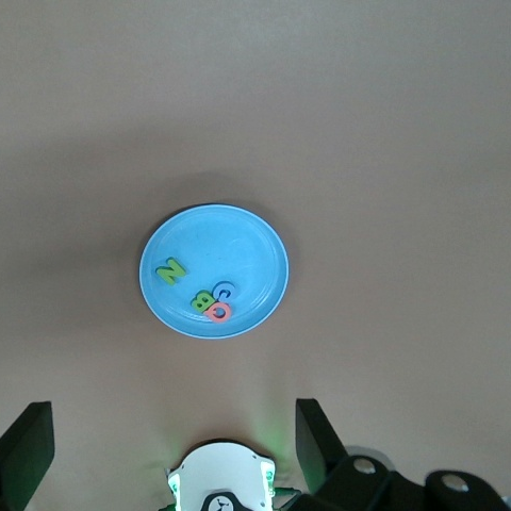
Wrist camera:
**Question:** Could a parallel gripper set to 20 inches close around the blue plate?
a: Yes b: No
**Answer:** a

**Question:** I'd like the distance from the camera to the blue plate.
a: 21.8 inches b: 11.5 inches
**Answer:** a

